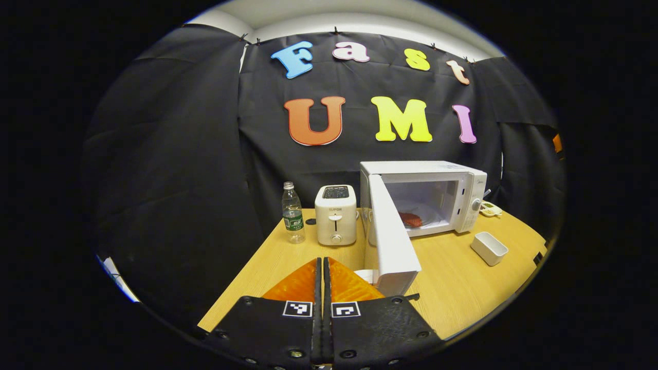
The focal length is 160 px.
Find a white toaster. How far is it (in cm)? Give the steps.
Position in the image: (336, 214)
Opposite edges: (315, 216), (357, 213)
Apparent span = √((357 − 315)² + (216 − 213)²) = 42 px
True span ≈ 11.4 cm
Depth = focal length × true span / apparent span = 160 × 11.4 / 42 = 43.4 cm
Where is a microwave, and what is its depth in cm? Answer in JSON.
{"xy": [421, 194], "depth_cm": 57.6}
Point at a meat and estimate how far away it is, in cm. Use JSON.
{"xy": [412, 220], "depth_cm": 45.6}
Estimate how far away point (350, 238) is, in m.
0.457
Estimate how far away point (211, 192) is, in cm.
58.9
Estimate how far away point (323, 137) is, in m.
0.767
